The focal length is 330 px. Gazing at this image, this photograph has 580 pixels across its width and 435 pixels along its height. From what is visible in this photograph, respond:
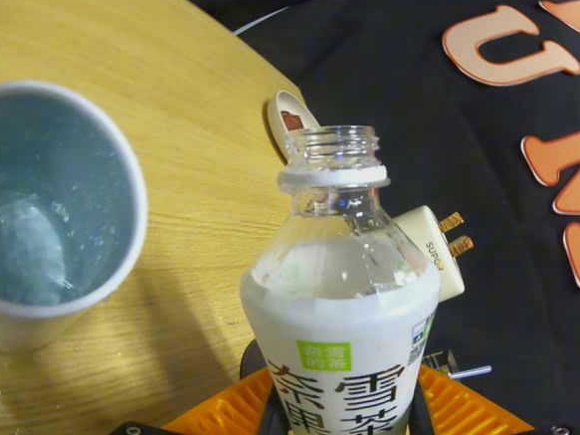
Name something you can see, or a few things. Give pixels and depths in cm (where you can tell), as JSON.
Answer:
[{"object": "wooden table", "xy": [154, 82], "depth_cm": 27.4}, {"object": "open juice bottle", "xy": [339, 329], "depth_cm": 6.6}, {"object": "white cup", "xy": [30, 204]}]

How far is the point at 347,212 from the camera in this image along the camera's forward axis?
0.272 feet

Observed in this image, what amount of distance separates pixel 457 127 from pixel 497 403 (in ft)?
2.175

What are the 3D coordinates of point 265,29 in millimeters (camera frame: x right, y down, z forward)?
(-106, -648, 832)

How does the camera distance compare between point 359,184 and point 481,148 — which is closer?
point 359,184

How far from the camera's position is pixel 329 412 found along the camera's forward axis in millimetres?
79

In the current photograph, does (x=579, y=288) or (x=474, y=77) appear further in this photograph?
(x=474, y=77)

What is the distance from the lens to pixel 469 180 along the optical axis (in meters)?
0.544

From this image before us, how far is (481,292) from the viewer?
1.668 ft

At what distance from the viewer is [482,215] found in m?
0.524

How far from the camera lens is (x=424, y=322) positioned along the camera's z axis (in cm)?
7.3

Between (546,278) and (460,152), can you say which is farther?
(460,152)

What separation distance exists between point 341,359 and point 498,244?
56.6 centimetres

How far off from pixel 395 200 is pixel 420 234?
313 millimetres

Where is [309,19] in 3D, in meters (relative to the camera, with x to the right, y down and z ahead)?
(0.023, -0.648, 0.768)

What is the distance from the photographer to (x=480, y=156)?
1.762ft

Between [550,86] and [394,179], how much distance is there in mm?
437

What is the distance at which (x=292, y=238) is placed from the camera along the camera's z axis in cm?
8.5
